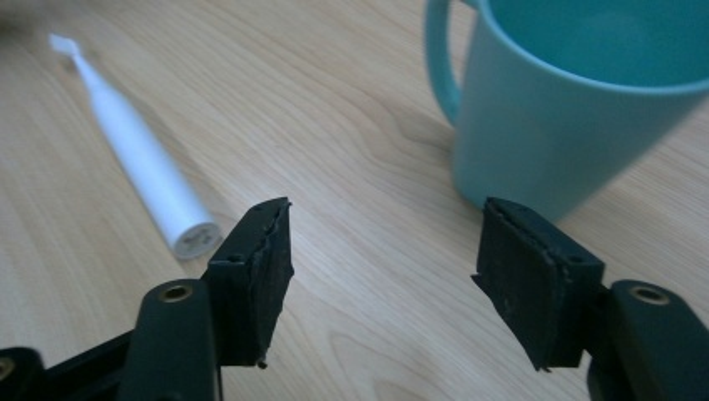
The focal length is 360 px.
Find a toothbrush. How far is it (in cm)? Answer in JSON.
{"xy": [183, 221], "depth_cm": 17.7}
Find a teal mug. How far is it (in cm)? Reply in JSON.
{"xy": [584, 79], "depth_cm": 10.5}
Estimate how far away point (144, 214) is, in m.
0.209
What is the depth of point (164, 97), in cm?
25.9
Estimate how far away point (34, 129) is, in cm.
24.8
